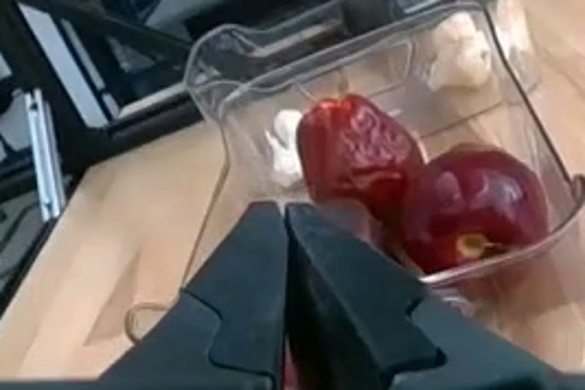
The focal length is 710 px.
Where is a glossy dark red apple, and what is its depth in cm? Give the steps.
Location: (472, 204)
Endpoints: (401, 224), (539, 181)
Span in the image = √((539 − 401)² + (224 − 181)²) = 145 px
True span ≈ 6.6 cm
Distance = focal length × true span / span in the image = 710 × 6.6 / 145 = 32.3 cm
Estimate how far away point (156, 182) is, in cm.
68.8
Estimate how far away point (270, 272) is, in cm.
7.9
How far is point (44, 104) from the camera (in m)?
0.797
